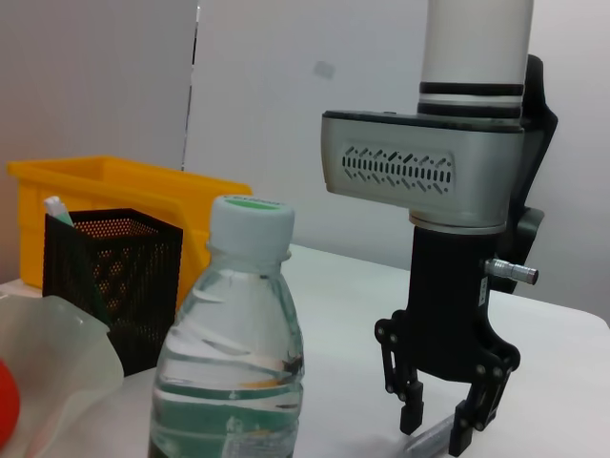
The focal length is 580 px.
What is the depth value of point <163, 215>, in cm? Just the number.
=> 49.0
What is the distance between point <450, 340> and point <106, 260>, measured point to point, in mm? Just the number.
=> 227
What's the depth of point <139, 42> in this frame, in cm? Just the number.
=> 73.4
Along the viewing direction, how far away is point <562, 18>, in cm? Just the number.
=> 209.3
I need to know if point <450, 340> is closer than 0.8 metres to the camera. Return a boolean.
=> true
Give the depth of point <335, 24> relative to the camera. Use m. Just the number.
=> 0.816
